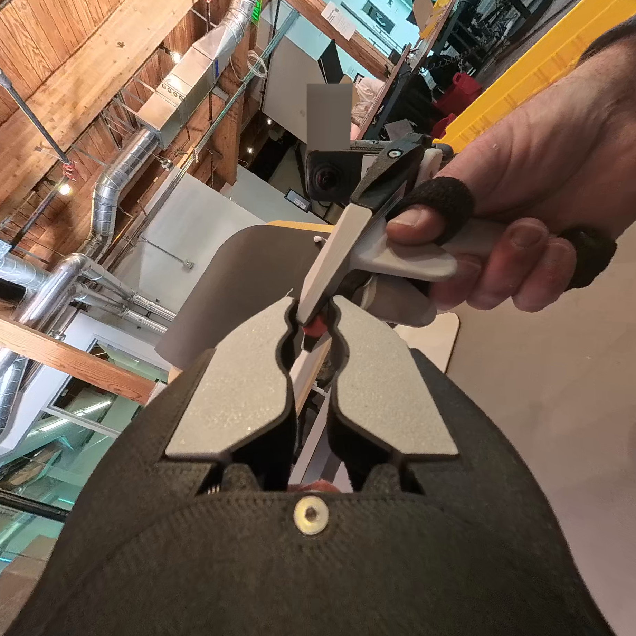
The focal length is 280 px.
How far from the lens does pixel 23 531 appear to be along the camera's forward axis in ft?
11.84

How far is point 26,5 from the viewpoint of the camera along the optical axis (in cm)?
209.8

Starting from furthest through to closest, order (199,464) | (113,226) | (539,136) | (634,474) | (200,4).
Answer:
1. (200,4)
2. (113,226)
3. (634,474)
4. (539,136)
5. (199,464)

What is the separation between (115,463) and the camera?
0.06 m

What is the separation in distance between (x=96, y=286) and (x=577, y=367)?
167.40 inches

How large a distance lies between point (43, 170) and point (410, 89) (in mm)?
3462

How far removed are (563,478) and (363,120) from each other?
2.76m

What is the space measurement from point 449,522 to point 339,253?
0.339ft

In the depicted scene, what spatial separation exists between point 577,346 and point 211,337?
0.43 metres

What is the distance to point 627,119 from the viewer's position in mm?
130

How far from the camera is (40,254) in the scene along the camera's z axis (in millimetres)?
3107

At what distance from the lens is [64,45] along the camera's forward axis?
2.47 meters

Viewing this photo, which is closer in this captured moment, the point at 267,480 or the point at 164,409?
the point at 164,409

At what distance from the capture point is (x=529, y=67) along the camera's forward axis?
0.41m

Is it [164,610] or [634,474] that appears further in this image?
[634,474]

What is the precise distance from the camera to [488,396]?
29.9 cm

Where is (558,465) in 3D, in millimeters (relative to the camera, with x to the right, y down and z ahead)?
(186, 115, 218)

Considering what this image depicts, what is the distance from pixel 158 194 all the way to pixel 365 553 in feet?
17.29

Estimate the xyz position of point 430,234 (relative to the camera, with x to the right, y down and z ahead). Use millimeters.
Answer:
(53, -39, 133)

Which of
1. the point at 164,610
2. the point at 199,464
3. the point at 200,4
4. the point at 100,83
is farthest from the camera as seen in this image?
the point at 200,4

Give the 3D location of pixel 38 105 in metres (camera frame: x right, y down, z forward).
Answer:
(-2.451, -1.859, 2.424)

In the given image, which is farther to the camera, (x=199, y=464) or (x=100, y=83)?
(x=100, y=83)

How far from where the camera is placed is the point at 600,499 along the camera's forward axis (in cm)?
18.9
